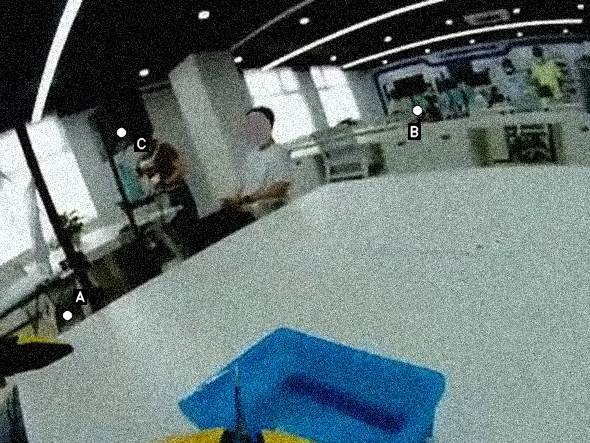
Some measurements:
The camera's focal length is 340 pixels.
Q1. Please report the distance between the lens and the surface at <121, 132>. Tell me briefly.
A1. Close to 1.71 m.

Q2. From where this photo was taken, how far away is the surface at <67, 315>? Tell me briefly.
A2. Around 1.84 m.

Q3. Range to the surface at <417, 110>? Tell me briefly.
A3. Around 4.84 m.

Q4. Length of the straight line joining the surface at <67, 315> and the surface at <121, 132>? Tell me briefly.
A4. Looks like 1.29 m.

